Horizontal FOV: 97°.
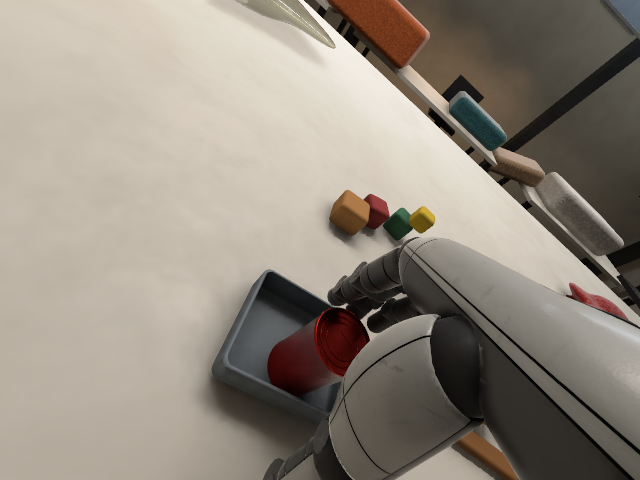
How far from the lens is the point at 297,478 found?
0.405ft

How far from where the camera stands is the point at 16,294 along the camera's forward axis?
0.227 meters

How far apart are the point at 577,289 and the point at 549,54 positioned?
17.443ft

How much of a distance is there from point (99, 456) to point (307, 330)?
0.173 m

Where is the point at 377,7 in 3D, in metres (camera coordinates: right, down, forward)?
(0.526, -2.129, 2.583)

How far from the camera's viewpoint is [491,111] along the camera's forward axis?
16.798 feet

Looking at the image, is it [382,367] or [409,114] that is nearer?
[382,367]

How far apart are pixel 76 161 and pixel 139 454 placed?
0.996ft

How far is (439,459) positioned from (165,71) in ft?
2.409

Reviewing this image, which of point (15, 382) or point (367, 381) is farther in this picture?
point (15, 382)

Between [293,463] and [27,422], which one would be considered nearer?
[293,463]

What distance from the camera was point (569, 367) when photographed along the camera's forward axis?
64mm

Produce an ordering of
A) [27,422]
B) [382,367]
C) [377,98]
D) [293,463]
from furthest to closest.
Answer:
[377,98]
[27,422]
[293,463]
[382,367]

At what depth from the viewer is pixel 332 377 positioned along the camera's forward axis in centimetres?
23.9

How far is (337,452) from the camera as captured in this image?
108mm

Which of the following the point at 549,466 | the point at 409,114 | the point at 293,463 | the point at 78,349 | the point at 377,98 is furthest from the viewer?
the point at 409,114

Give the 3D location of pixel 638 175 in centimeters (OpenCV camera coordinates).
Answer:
(552.2, -111.8, 489.1)

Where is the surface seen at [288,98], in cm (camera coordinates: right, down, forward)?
(-8.1, -36.3, 72.3)

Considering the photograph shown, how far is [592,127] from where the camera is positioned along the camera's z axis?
4.759 metres

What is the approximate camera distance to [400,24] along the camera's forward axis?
2592 mm

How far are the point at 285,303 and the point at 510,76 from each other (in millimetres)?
6179

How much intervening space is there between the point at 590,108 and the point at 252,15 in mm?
6133

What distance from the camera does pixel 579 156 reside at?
16.508ft
